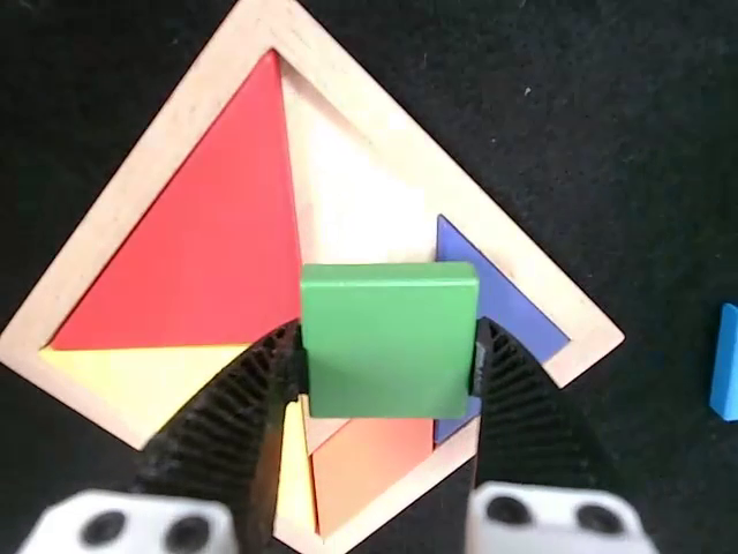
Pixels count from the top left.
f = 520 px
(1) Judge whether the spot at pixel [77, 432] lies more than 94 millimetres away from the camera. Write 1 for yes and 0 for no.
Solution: 1
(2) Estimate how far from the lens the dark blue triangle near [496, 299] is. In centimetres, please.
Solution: 14.4 centimetres.
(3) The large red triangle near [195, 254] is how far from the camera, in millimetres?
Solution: 135 millimetres.
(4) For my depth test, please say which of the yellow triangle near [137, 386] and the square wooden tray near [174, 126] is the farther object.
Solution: The yellow triangle.
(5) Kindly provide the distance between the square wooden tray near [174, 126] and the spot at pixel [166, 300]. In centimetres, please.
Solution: 4.6 centimetres.
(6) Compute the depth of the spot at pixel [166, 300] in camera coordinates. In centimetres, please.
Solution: 13.9 centimetres.
